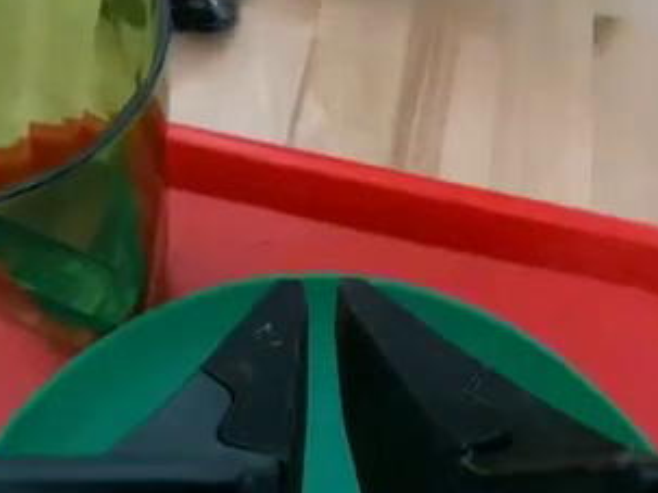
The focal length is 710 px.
Given the point at column 344, row 446 and the point at column 296, row 111, return the one farther from the camera. Tell me briefly. Farther: the point at column 296, row 111
checking depth order, the point at column 133, row 118 or the point at column 624, row 383 nearer the camera? Tell me briefly. The point at column 133, row 118, it seems.
Give me the depth of the point at column 420, row 124. Answer in cm. A rough figure will do. Tell me briefly. 33cm from the camera.
The point at column 64, row 120 is how far from the camera? Answer in cm. A rough figure will do. Tell me briefly. Approximately 21cm.
